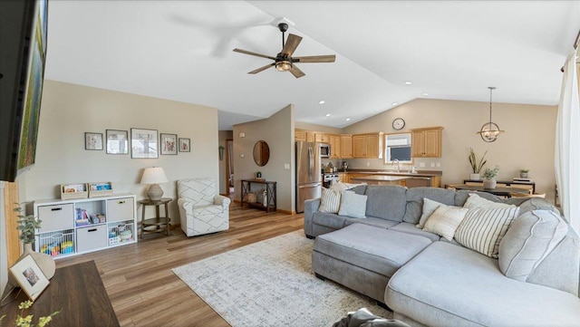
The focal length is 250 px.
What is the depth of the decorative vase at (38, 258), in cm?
147.9
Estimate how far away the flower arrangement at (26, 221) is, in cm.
161.2
